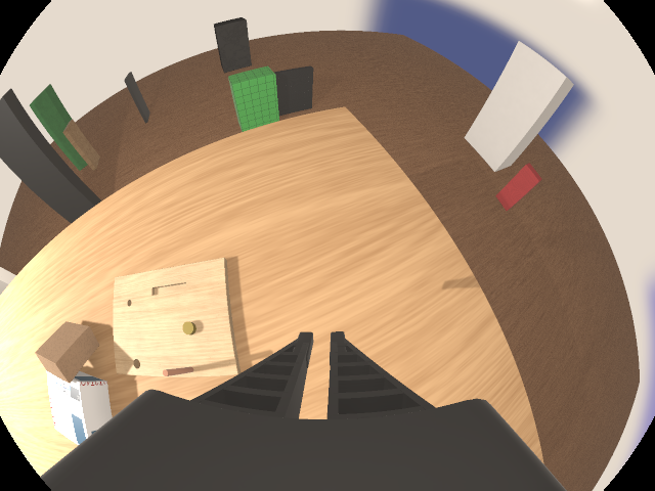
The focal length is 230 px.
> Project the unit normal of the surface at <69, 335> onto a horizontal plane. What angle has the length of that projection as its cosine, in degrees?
43 degrees
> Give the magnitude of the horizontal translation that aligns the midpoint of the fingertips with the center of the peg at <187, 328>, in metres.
0.144 metres
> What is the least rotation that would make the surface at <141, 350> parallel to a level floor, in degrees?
0 degrees
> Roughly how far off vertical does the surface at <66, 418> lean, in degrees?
90 degrees
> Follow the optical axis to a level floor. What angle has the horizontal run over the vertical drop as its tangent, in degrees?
24 degrees
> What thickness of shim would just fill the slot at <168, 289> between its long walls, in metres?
0.010 metres
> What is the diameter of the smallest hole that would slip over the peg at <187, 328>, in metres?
0.015 metres
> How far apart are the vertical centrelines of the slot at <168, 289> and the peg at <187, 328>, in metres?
0.059 metres
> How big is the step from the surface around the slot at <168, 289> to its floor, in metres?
0.005 metres
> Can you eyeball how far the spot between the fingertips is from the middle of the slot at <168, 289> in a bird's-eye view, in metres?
0.189 metres
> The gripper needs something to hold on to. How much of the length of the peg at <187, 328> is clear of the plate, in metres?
0.007 metres
